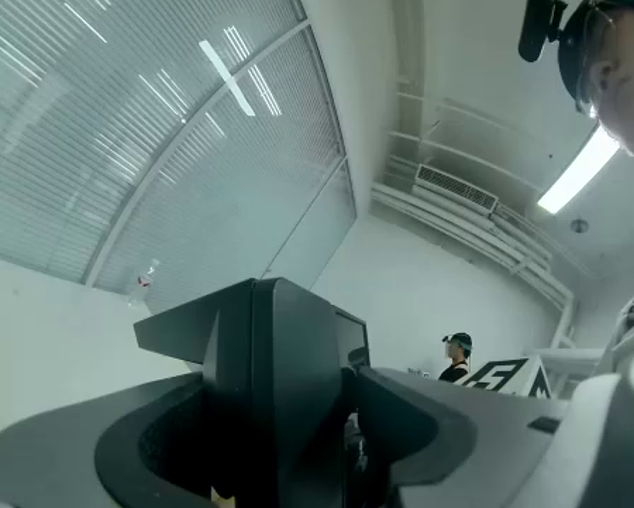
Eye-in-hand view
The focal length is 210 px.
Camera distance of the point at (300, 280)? 2.35 meters
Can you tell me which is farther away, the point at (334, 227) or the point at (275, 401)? the point at (334, 227)
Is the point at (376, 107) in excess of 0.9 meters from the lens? yep
